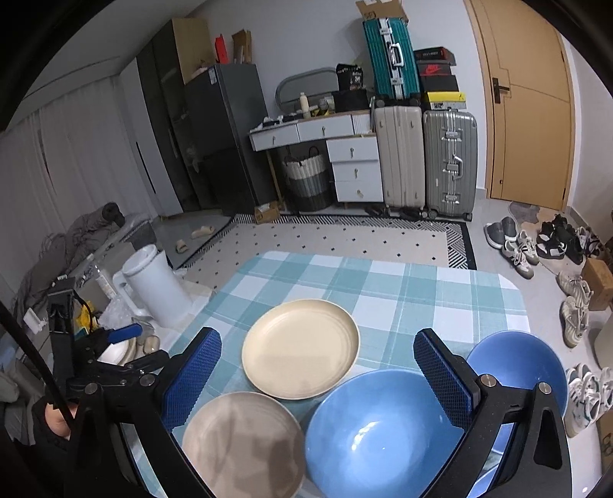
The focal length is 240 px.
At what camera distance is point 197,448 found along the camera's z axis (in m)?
0.26

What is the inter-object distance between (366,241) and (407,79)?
1.22 meters

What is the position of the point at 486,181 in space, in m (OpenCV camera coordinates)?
(1.636, -0.803, 1.744)

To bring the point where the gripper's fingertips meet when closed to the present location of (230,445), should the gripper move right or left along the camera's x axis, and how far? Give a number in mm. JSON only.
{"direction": "left", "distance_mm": 140}

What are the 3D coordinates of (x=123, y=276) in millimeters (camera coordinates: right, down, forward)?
(-617, 40, 551)

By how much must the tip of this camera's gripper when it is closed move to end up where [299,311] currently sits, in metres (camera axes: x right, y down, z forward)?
(-0.040, 0.064, 0.354)

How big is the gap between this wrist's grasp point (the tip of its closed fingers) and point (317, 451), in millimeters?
190

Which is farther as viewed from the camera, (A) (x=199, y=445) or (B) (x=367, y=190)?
(B) (x=367, y=190)

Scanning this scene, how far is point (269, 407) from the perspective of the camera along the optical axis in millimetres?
313

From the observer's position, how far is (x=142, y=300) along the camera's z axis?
597 mm

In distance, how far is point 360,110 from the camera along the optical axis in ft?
4.62

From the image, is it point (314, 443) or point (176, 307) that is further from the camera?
point (176, 307)

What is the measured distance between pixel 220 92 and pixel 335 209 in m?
1.54

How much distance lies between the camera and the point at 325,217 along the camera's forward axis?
6.419ft

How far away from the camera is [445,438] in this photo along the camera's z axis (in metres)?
0.20

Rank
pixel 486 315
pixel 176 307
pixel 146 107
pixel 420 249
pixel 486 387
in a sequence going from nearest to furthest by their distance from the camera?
pixel 486 387, pixel 486 315, pixel 176 307, pixel 420 249, pixel 146 107

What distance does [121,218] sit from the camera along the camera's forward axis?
1441 mm

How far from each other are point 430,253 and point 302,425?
1290 millimetres

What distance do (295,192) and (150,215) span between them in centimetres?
262.1

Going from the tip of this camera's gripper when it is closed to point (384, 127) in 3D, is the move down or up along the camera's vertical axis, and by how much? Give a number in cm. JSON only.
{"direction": "up", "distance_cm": 99.8}

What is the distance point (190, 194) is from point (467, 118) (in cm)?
301.0

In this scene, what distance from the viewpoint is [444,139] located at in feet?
4.11

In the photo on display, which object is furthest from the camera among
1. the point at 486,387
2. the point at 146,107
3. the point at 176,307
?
the point at 146,107

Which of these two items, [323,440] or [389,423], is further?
[389,423]

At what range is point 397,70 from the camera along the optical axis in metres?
1.11

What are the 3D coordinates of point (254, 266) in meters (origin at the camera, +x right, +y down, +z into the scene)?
(-0.188, 0.008, 0.674)

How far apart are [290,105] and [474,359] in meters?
2.39
